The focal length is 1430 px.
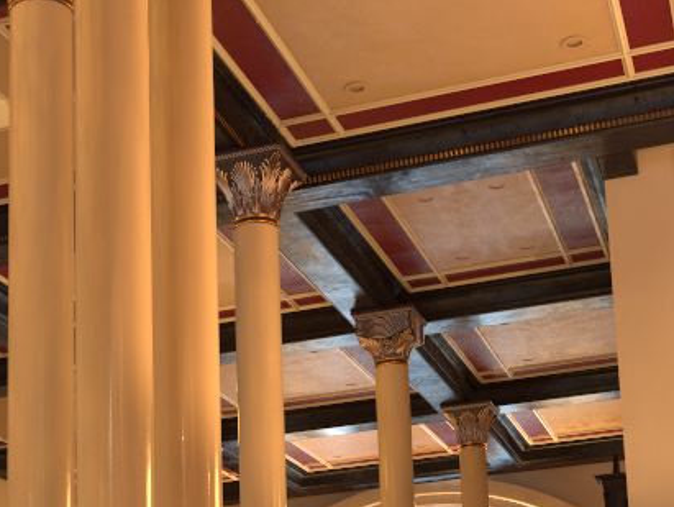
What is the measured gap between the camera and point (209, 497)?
22.8 feet

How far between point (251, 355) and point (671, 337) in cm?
344

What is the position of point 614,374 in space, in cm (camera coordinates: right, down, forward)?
(358, 156, 1847)

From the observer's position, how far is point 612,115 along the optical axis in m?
11.4

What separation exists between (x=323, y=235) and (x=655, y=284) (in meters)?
3.06

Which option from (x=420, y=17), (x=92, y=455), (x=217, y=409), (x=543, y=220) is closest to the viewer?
(x=92, y=455)

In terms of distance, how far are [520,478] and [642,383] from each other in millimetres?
11689

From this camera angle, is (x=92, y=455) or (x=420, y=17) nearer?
(x=92, y=455)

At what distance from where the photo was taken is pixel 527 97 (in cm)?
1148

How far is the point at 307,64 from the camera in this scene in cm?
1084

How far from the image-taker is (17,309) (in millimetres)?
7544

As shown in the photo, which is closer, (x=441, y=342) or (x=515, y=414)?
(x=441, y=342)

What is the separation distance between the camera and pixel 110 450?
6178mm

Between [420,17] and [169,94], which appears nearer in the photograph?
[169,94]

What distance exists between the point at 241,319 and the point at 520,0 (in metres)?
3.00

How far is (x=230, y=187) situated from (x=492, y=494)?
12.7 meters

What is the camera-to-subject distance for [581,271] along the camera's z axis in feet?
49.2

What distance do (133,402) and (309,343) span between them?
381 inches

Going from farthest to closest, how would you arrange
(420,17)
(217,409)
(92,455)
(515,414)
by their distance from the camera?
(515,414) → (420,17) → (217,409) → (92,455)

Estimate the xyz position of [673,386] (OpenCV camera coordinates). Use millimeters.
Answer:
(2710, 1067, 11529)

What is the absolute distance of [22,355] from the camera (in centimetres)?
744

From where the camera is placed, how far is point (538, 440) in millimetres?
22072

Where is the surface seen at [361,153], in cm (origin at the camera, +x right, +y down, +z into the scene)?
(19, -78, 1197)
